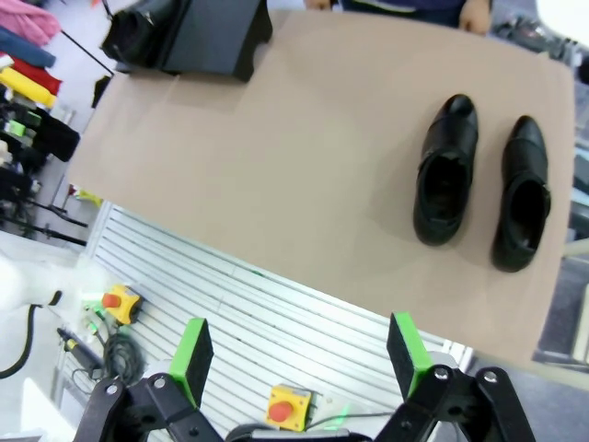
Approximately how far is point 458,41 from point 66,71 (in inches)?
149.01

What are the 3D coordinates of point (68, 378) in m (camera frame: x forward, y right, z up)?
(0.826, -0.727, -0.485)

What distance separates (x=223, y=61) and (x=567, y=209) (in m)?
0.717

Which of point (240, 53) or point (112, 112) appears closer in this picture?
point (240, 53)

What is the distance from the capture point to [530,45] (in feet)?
4.085

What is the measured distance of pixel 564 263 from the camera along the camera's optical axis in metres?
1.135

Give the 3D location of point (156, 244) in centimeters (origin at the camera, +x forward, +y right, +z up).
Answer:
(82.8, -36.0, -4.2)

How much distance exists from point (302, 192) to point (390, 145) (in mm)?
176

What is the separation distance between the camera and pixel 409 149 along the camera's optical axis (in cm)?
54.1

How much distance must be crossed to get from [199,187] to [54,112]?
9.566 feet

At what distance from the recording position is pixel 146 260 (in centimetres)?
82.7

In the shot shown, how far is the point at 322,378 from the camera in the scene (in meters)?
0.625

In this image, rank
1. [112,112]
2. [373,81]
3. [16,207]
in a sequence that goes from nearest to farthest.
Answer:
1. [373,81]
2. [112,112]
3. [16,207]

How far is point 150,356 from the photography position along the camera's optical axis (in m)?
0.757

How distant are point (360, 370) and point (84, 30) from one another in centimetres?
454.5

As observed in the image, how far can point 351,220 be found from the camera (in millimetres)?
546

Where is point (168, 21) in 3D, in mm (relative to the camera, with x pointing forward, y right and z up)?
(696, -319, 525)

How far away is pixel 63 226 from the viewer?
2.100m

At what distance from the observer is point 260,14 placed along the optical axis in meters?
0.621

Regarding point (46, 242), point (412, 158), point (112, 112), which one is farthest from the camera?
point (46, 242)

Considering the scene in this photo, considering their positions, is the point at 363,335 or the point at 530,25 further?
the point at 530,25

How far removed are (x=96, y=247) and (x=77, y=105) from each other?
2361 mm
